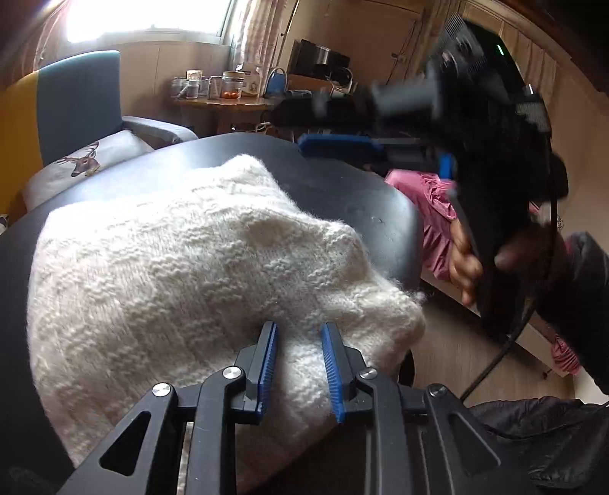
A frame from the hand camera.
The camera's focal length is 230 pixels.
Tell me how far into the scene the point at (362,198) sits, measured from the camera. Use mm.
Answer: 439 mm.
Tell me how far into the scene the point at (476,350) sits, measured from the camera. Use mm.
Answer: 1005 mm.
Tell me how far into the scene the point at (367,398) sits, measured from the camera. Use mm.
Answer: 71 mm.
Tell me how far into the scene the point at (337,314) sits, measured from the camera. Use mm.
Answer: 138 mm.
